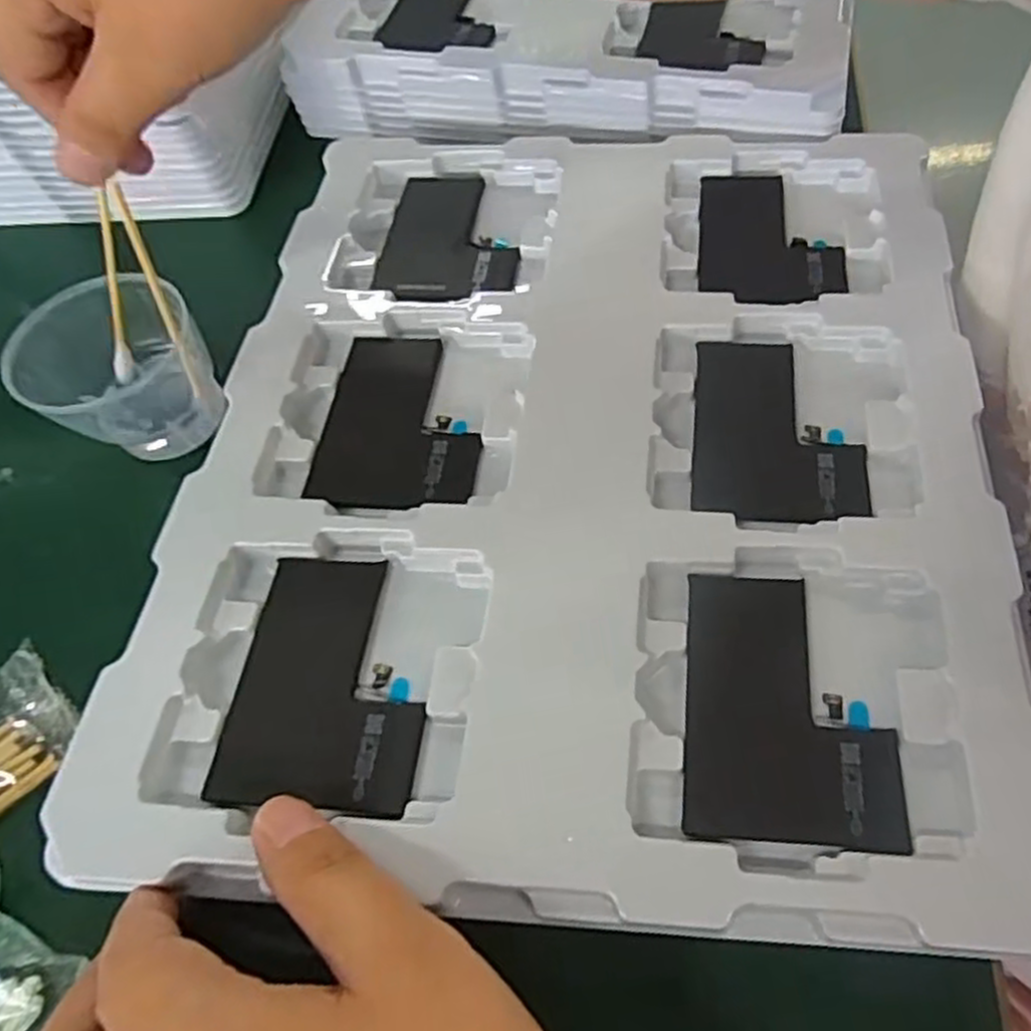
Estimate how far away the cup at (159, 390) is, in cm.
29.3
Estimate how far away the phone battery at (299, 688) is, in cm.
23.4
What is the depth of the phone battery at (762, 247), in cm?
32.4
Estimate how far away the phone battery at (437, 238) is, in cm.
33.6
